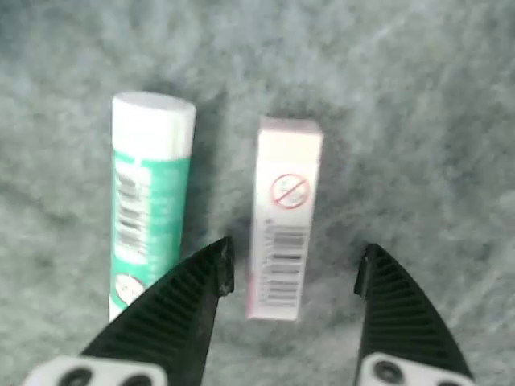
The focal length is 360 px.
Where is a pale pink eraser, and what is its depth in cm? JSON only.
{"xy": [284, 216], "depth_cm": 9.7}
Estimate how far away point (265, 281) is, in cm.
10.5
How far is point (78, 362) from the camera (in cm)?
7.1
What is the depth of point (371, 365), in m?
0.073
